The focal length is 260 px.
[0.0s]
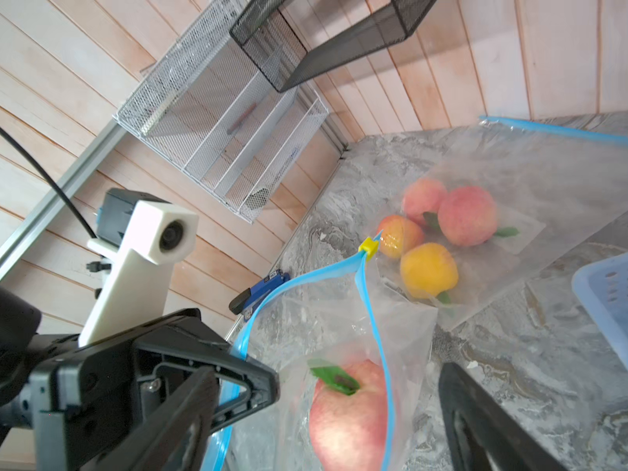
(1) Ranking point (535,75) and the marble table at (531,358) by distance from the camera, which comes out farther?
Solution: point (535,75)
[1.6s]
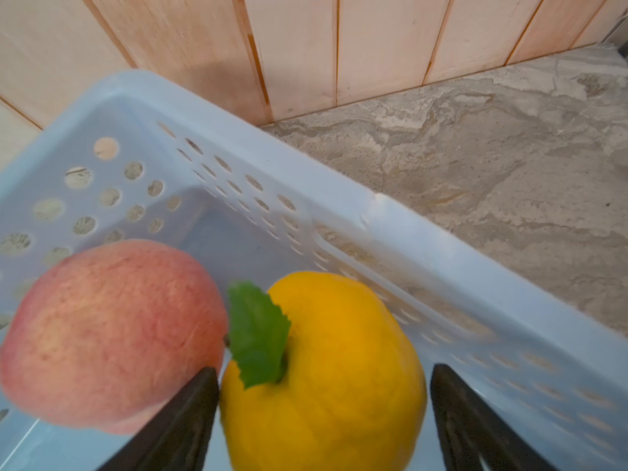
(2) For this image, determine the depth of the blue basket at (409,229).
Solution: 7.3 centimetres
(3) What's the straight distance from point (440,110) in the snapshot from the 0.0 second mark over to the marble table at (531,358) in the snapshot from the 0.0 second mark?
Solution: 43.2 centimetres
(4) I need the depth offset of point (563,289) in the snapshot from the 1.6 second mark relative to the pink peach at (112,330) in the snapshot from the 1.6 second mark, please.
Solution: 5.5 centimetres
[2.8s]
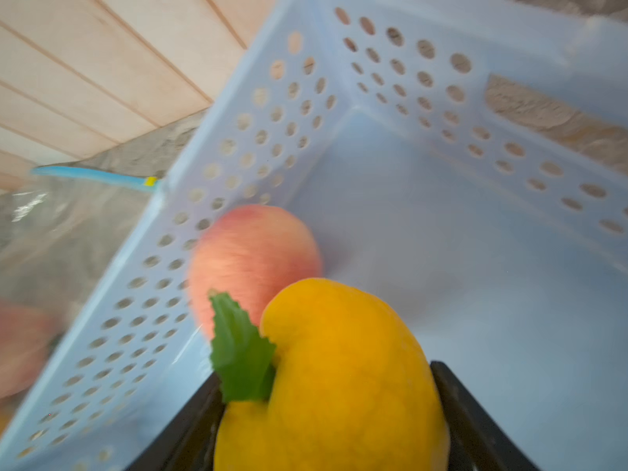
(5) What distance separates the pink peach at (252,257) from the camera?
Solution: 11.9 centimetres
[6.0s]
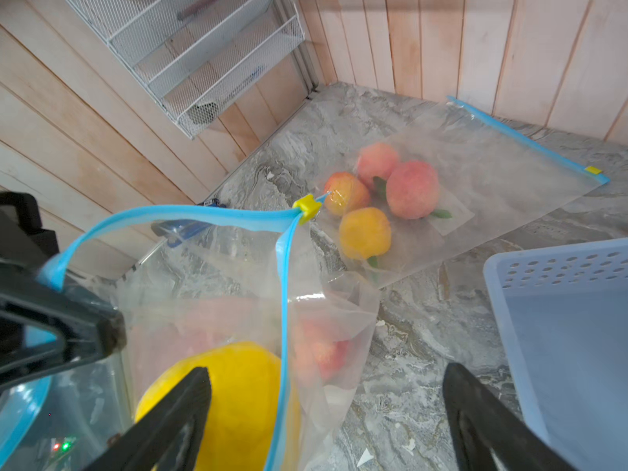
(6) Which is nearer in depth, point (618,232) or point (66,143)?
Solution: point (618,232)
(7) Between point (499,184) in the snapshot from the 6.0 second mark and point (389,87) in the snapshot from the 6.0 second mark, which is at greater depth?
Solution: point (389,87) in the snapshot from the 6.0 second mark
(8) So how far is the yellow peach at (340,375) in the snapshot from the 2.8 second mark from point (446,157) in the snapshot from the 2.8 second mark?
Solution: 12.9 centimetres
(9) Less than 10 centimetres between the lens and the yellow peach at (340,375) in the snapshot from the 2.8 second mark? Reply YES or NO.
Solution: YES
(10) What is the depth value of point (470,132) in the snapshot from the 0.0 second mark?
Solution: 49.4 centimetres
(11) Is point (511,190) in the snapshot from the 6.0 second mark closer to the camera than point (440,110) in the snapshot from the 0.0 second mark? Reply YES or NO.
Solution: YES
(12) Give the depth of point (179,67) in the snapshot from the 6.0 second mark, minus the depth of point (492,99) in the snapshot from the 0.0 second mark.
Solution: 8.3 centimetres
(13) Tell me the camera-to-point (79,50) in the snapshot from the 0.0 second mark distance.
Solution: 50.1 centimetres
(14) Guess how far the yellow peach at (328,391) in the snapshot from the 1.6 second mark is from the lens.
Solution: 6.8 centimetres
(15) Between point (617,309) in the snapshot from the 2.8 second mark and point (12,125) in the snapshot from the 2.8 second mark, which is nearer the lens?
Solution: point (617,309) in the snapshot from the 2.8 second mark
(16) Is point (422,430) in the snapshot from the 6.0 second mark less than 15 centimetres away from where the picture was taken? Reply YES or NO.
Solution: NO
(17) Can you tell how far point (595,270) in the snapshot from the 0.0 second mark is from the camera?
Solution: 21.6 centimetres
